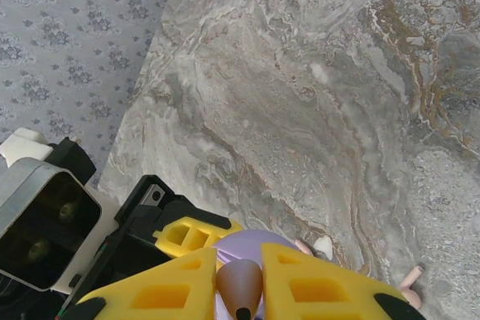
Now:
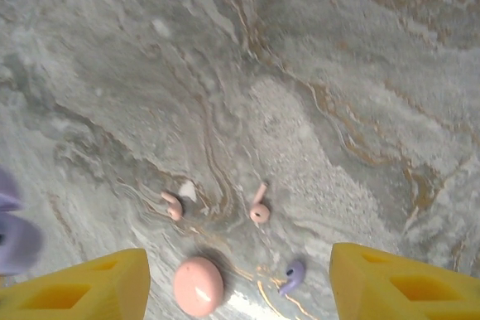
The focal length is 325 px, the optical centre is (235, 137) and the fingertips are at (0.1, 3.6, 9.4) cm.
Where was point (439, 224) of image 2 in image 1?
out of view
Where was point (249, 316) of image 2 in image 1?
out of view
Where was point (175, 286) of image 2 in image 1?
out of view
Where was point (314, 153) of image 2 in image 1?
out of view
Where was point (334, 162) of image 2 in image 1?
out of view
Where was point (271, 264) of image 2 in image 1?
out of view
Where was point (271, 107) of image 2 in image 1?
[439, 183]
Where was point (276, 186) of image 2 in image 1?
[434, 274]
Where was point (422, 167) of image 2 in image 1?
out of view
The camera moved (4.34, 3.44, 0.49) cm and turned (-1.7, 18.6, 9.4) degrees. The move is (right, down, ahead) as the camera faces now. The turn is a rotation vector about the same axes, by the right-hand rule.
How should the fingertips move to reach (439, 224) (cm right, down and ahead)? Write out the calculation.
In image 1: out of view, so can't triangulate
Depth by eye ≈ 21.3 cm
Right of the camera ≈ 13.5 cm
Down from the camera ≈ 5.8 cm
Offset = (right, down, depth) - fingertips = (13.5, 5.8, 21.3) - (0.1, 3.6, 9.4) = (13.4, 2.2, 11.9) cm
Is that point where the fingertips would close? no
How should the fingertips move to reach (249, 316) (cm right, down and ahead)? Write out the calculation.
In image 1: out of view, so can't triangulate
Depth by eye ≈ 27.2 cm
Right of the camera = (x - centre x) × depth / focal length = (249 - 235) × 27.2 / 325 = 1.2 cm
Down from the camera = (y - centre y) × depth / focal length = (316 - 137) × 27.2 / 325 = 15.0 cm
Offset = (right, down, depth) - fingertips = (1.2, 15.0, 27.2) - (0.1, 3.6, 9.4) = (1.1, 11.4, 17.8) cm
Is that point where the fingertips would close? no
